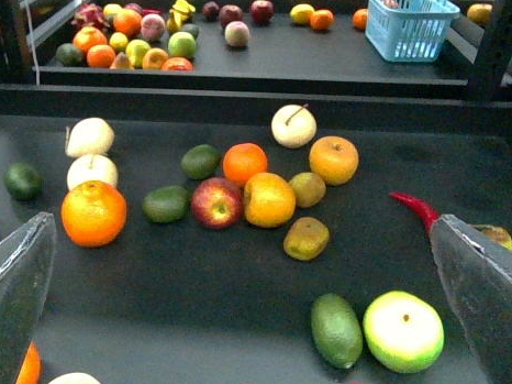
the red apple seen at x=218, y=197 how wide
79 millimeters wide.
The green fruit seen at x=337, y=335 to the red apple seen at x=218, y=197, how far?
My estimate is 252 millimeters.
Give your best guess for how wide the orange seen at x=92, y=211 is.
Something like 92 millimeters.
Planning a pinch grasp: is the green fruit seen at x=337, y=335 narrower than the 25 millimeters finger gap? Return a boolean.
False
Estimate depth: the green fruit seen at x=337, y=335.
That's 491 millimeters.
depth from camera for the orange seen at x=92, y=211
Roughly 621 millimeters.
